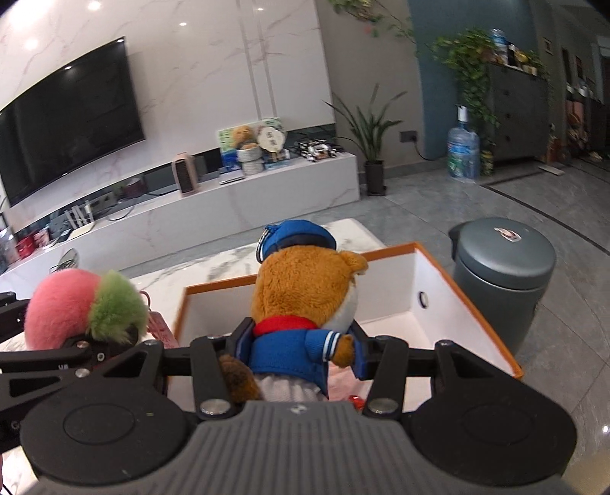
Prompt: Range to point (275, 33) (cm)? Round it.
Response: about 138 cm

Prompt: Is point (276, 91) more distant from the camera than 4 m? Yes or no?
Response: no

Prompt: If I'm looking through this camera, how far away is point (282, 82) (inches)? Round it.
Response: about 61 in

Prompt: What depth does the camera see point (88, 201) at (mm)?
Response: about 1485 mm

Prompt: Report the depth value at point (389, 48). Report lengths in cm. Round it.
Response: about 159 cm

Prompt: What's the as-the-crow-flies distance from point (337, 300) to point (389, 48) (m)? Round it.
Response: about 2.22 m

